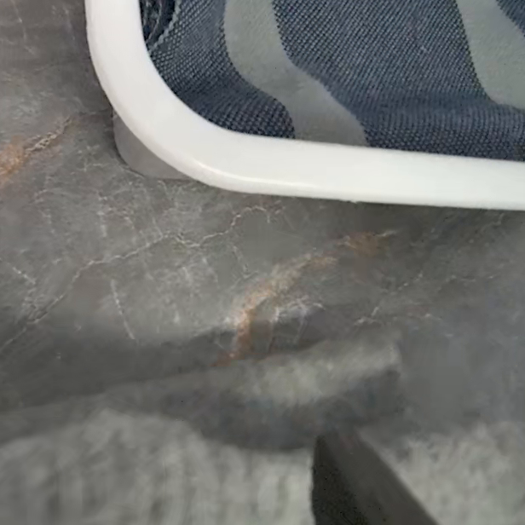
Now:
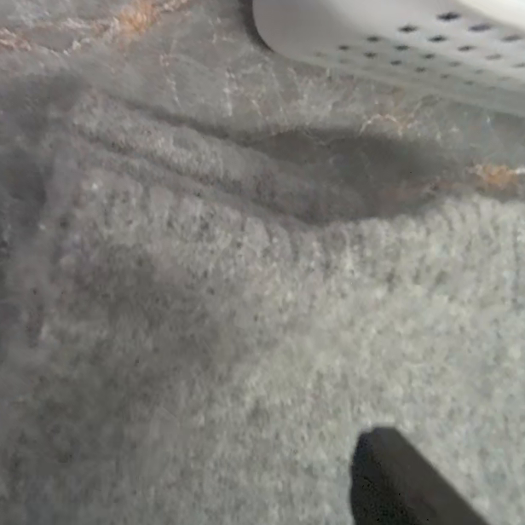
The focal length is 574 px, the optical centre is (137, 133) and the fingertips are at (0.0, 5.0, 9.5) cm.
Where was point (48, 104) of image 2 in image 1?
out of view
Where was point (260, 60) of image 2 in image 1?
[130, 178]
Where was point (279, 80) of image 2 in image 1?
[150, 194]
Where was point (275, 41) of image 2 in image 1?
[135, 165]
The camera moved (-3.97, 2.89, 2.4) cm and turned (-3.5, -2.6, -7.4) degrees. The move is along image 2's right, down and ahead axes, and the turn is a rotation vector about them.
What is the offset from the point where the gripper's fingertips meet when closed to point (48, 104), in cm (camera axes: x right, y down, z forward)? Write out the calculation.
Same point in image 1: out of view, so can't triangulate
Depth ≈ 18.2 cm
Right of the camera = (x − centre x) × depth / focal length = (48 − 137) × 18.2 / 574 = -2.8 cm
Down from the camera = (y − centre y) × depth / focal length = (104 − 133) × 18.2 / 574 = -0.9 cm
Offset = (right, down, depth) − fingertips = (-2.8, -0.9, 18.2) − (0.0, 5.0, 9.5) = (-2.8, -5.9, 8.7) cm
Is that point where the fingertips would close? no
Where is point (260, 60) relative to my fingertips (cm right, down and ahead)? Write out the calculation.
Same point in image 1: (130, 178)
Lens distortion: small
With the camera's turn undone = (130, 178) rotated by (3.5, 2.6, 7.4) degrees = (153, 143)
Shift in x = 153 − 260 = -107 px
Pixels from centre = 153 − 137 = 16 px
Depth = (focal length × move right − pixels from centre × move ahead) / shift = (574 × (-3.97) − 16 × 2.4) / (-107) = (-2278.78 − 38.4) / (-107) = -2317.18 / (-107) = 21.7 cm
Right of the camera ≈ 4.6 cm
Down from the camera ≈ -2.6 cm
Offset = (right, down, depth) − fingertips = (4.6, -2.6, 21.7) − (0.0, 5.0, 9.5) = (4.6, -7.6, 12.2) cm
Is that point where the fingertips would close? no
